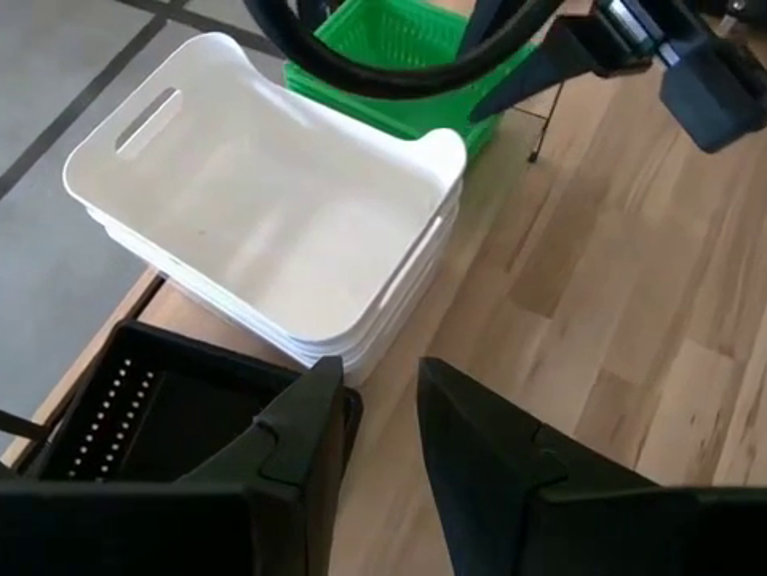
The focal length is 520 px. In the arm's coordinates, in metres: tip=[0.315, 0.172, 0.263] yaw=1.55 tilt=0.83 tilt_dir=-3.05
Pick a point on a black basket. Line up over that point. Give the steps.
Black basket: pixel (155, 420)
Where the gripper would land: (408, 506)
Error right in the image ≈ -0.165 m
Error up in the image ≈ 0.051 m
Image right, in the arm's axes = (cos(yaw), sin(yaw)) = (cos(1.55), sin(1.55)) = (0.021, 1.000)
Image up, in the arm's axes = (-sin(yaw), cos(yaw)) = (-1.000, 0.021)
Move = error right × image right + error up × image up = -0.165 × (0.021, 1.000) + 0.051 × (-1.000, 0.021) = (-0.054, -0.164) m
New position = tip + move = (0.315, 0.172) + (-0.054, -0.164) = (0.261, 0.008) m
Distance to move = √((-0.054)² + (-0.164)²) = 0.173 m
Lined up before moving (within 0.02 m)? 0.173 ≥ 0.02, so no
